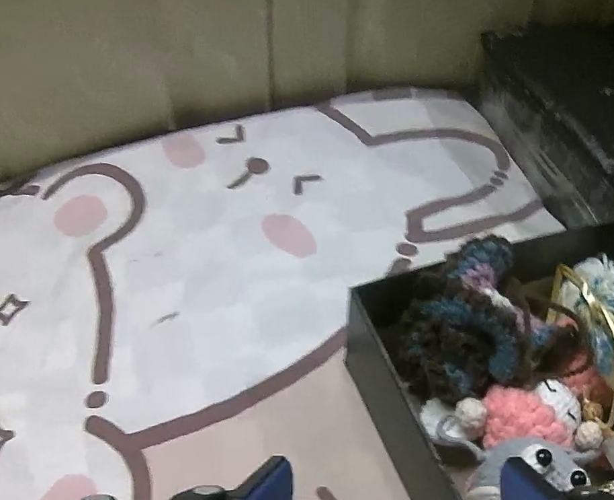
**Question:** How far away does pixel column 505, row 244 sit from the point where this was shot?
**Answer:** Roughly 234 millimeters.

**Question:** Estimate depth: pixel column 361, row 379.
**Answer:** Roughly 256 millimeters.

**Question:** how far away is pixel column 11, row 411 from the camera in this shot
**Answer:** Roughly 269 millimeters.

